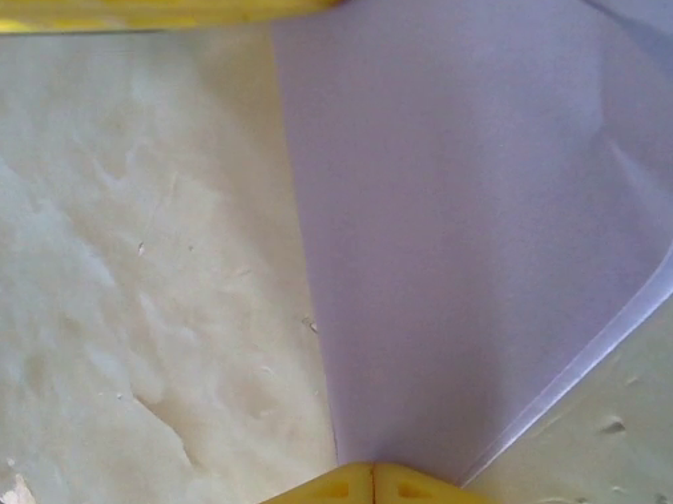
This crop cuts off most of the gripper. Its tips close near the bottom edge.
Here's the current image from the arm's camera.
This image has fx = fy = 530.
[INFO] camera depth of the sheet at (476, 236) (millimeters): 76
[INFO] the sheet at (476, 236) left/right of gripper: right
